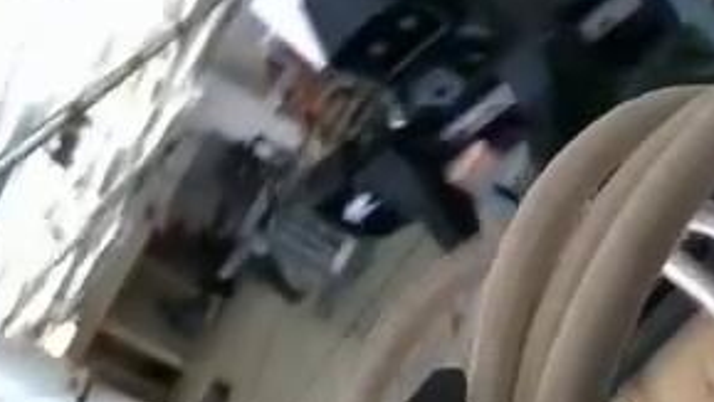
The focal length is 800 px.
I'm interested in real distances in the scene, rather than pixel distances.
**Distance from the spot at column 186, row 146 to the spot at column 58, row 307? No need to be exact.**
Approximately 1.3 meters

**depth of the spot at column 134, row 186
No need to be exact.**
Approximately 5.3 meters

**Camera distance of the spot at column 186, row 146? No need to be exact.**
Approximately 5.3 meters

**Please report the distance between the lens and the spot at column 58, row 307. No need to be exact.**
Approximately 5.2 meters

